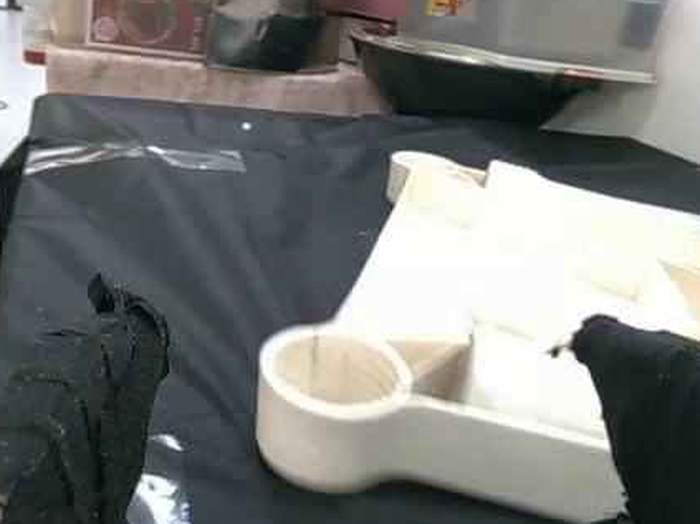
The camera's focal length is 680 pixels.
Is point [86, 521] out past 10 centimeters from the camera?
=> no
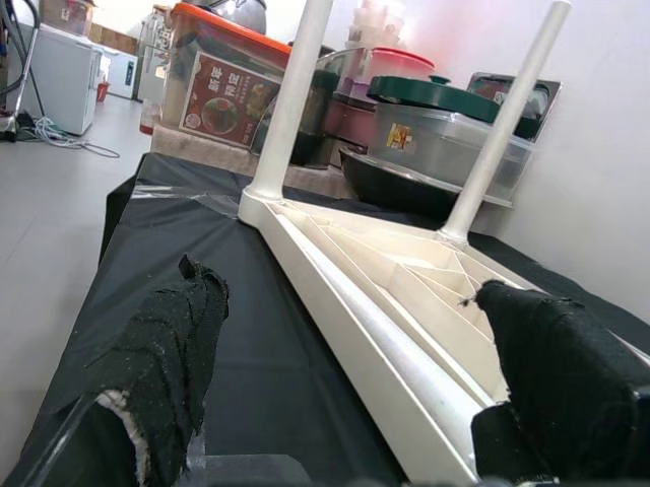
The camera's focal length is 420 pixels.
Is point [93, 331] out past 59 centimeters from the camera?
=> no
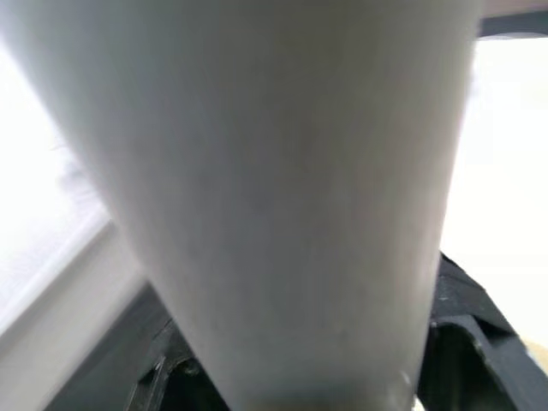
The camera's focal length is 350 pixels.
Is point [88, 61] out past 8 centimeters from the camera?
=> no
